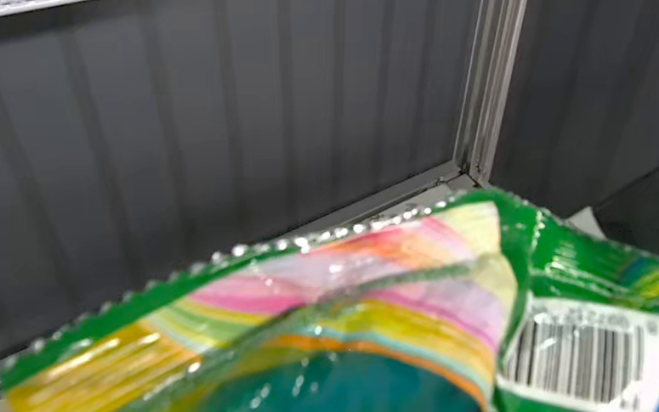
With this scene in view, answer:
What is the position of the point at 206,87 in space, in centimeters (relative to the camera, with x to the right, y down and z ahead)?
(-10.5, -9.8, 50.7)

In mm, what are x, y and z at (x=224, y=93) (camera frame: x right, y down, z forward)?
(-91, -96, 521)

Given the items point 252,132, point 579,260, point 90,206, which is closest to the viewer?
point 579,260

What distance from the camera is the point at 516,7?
594 mm

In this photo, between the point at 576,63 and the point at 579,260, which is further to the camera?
the point at 576,63

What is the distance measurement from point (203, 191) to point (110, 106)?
0.131 meters

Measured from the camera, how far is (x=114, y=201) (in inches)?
21.07

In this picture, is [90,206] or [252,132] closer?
[90,206]

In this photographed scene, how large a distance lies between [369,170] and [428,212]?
58.5 cm

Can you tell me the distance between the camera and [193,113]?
517 millimetres

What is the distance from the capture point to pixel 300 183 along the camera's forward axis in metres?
0.641

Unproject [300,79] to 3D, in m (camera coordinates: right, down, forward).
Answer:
(-0.026, -0.116, 0.551)

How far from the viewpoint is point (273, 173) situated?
2.011ft

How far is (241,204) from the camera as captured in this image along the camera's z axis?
616 mm

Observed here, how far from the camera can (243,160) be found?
58.2 cm

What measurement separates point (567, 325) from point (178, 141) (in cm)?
46.9

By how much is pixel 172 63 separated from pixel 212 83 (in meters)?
0.042

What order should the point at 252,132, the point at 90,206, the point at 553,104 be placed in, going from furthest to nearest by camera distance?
the point at 553,104 → the point at 252,132 → the point at 90,206

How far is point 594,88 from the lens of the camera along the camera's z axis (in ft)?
1.800

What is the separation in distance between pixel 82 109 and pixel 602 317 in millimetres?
447

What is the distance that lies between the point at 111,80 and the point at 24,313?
0.233 meters

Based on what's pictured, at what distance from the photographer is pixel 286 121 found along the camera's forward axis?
0.575 metres

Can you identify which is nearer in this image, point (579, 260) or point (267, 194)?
point (579, 260)
